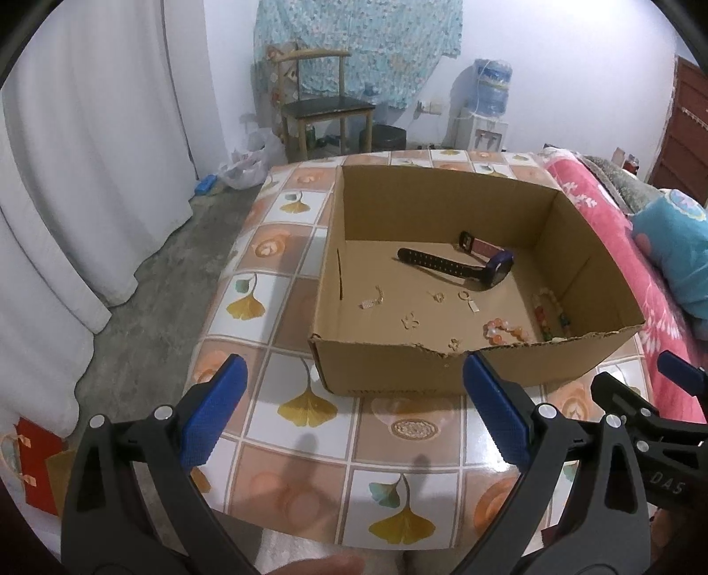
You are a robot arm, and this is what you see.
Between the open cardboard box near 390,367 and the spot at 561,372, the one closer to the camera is the open cardboard box near 390,367.
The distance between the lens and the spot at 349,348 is 150 millimeters.
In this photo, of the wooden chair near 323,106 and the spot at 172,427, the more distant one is the wooden chair near 323,106.
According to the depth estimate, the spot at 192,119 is 1146 millimeters from the camera.
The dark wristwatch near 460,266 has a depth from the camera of 299 millimeters.
